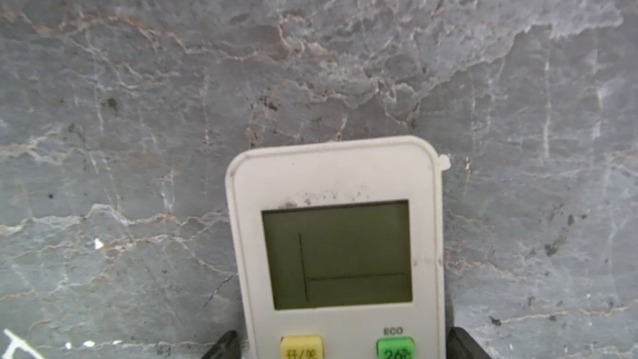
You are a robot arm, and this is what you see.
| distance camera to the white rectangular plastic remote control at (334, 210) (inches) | 2.9 |
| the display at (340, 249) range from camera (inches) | 2.9 |
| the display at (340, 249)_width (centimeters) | 2.5 |
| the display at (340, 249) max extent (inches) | 1.5 |
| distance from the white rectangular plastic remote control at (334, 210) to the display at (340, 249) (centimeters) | 1.0 |
